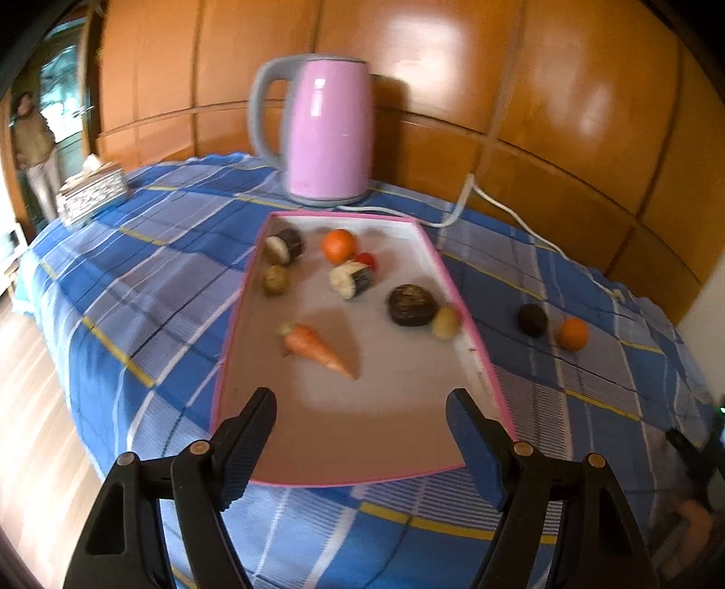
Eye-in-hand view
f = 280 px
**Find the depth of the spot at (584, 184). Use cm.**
38.1

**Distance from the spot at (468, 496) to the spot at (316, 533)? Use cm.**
10.4

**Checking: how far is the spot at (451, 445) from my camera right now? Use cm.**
17.7

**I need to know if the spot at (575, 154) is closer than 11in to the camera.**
No

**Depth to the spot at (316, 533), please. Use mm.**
135

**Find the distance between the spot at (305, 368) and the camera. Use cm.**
20.8

